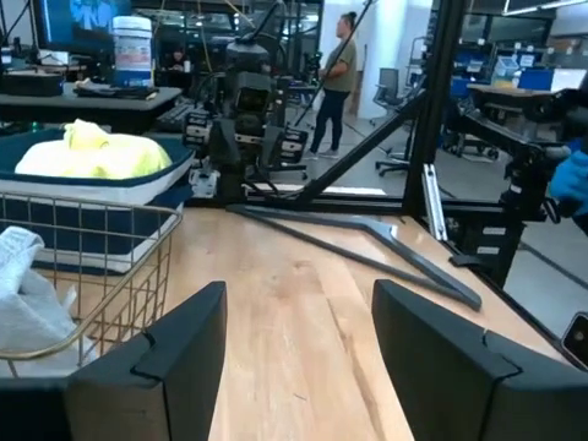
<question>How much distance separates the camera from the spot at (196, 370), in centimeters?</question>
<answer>I'd estimate 7.3 cm.</answer>
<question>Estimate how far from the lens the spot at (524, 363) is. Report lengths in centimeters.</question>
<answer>Roughly 6.5 cm.</answer>
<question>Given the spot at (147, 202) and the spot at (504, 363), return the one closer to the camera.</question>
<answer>The spot at (504, 363), I think.</answer>
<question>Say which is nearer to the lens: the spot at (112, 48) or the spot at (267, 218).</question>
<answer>Should be the spot at (267, 218).</answer>
